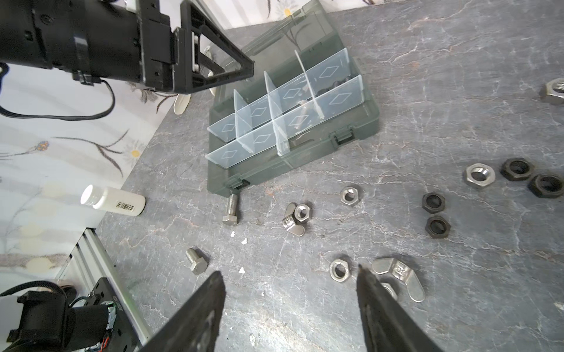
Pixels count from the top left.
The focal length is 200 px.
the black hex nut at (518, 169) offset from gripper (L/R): 0.247 meters to the right
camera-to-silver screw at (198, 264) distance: 0.333 meters
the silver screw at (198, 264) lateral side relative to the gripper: left
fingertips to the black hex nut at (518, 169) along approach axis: 0.126 meters
